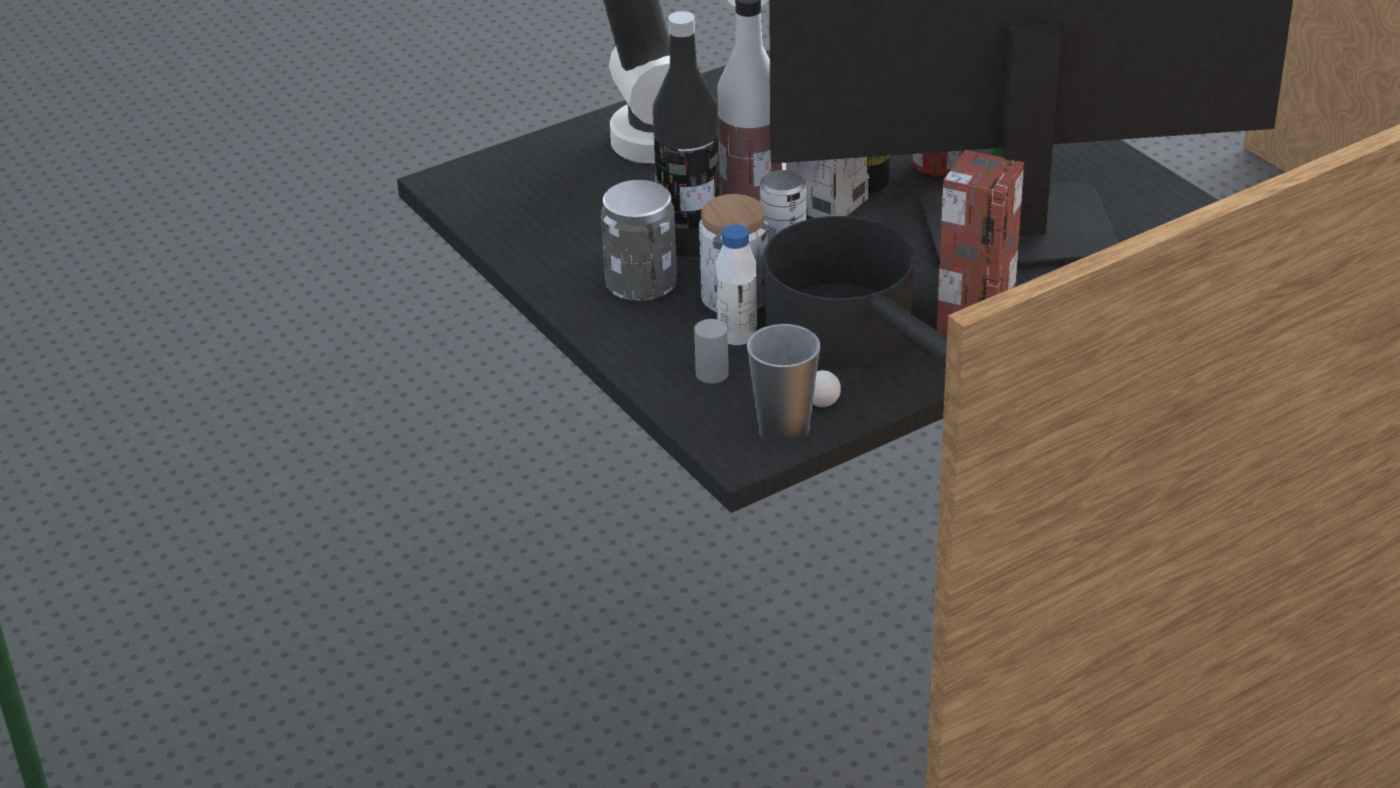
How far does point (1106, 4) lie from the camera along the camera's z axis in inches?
100.93

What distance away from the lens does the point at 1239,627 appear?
2336 millimetres

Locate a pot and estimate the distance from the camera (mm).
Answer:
(846, 272), 2644 mm

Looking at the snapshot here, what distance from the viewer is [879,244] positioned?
2.602m

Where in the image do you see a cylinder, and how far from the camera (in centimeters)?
(711, 350), 248.5 centimeters

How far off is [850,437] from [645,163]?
61.6cm

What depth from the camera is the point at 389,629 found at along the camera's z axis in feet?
10.571

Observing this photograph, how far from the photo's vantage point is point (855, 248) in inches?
103.22

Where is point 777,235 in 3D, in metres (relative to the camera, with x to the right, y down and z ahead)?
(0.088, -0.181, 2.574)

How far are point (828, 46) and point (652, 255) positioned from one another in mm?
312

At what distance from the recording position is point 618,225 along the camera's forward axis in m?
2.583

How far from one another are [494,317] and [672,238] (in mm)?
1259

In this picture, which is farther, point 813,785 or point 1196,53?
point 813,785

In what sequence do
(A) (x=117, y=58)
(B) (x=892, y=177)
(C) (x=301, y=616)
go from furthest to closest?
(A) (x=117, y=58), (C) (x=301, y=616), (B) (x=892, y=177)

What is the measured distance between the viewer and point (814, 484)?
11.332ft

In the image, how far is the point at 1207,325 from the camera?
2032mm

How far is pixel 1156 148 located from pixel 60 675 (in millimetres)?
2209

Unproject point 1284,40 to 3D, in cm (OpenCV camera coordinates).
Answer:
(67.7, -40.9, 261.2)
